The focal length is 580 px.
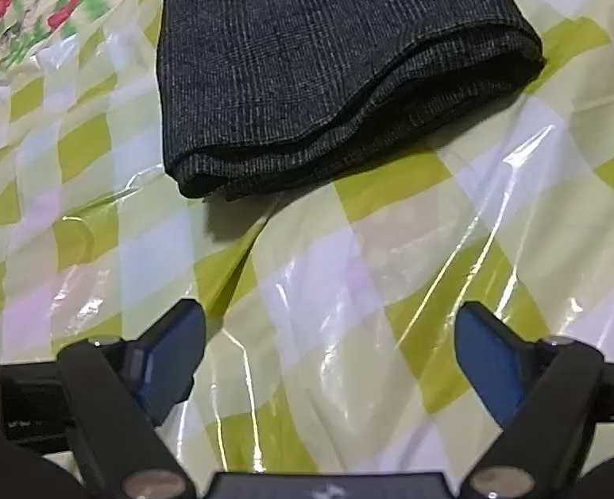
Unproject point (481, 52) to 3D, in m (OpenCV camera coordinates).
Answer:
(0.088, -0.097, 0.273)

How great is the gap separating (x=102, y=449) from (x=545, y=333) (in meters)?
0.175

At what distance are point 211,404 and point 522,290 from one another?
155 mm

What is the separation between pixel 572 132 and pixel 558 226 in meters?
0.049

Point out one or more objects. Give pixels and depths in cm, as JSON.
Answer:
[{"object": "folded pants", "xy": [326, 52], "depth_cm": 34.4}]

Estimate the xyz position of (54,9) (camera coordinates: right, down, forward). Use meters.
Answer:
(-0.432, -0.389, 0.866)

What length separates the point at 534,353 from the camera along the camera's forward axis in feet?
0.308

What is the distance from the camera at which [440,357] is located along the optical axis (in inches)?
8.69

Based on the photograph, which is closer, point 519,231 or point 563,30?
point 519,231

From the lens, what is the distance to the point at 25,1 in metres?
0.951

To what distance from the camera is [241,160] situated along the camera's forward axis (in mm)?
320

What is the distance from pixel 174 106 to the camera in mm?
339

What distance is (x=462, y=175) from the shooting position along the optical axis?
10.90 inches

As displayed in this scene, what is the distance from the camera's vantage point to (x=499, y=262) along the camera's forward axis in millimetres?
224

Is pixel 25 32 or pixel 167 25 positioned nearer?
pixel 167 25

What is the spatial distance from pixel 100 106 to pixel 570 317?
446 millimetres

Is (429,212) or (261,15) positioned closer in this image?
(429,212)

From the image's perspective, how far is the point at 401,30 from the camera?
313 millimetres
